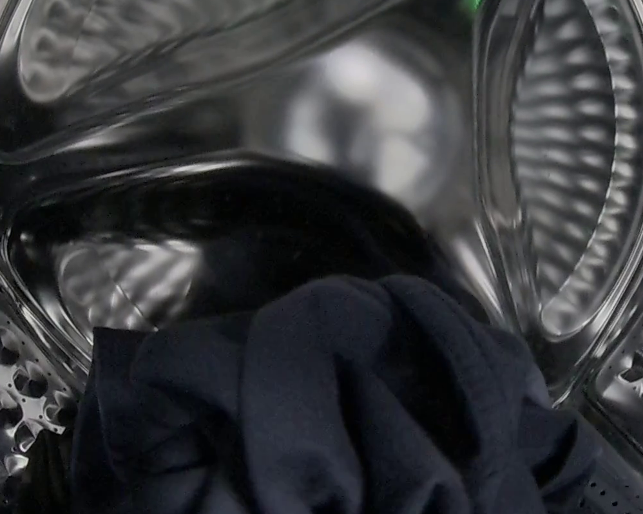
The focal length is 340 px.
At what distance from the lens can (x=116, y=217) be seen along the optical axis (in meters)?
0.17

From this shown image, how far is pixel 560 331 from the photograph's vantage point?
20.7 centimetres

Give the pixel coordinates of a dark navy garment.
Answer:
(340, 434)

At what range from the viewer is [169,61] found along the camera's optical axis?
0.14 metres

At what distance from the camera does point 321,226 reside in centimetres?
16.7

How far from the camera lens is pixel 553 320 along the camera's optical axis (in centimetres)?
20.6

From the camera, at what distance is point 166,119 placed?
14.9cm

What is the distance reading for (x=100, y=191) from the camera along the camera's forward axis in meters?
0.16

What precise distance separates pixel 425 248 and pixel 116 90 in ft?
0.58

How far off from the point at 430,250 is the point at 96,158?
0.18 metres

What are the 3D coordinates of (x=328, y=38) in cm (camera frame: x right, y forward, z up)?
(0.1, 13.7, 9.7)

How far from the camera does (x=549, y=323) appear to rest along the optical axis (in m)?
0.21

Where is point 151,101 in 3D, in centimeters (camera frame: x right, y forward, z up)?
(-8.0, 14.6, 7.5)
